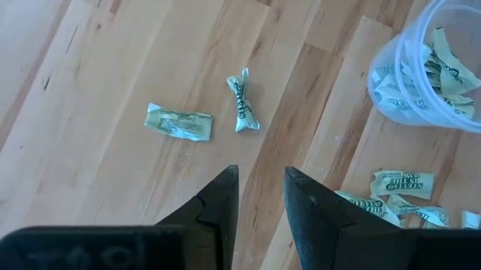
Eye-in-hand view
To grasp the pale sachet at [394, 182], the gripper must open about 0.8 inches.
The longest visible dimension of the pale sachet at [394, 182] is 2.4 inches.
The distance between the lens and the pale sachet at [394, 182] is 9.3 inches.
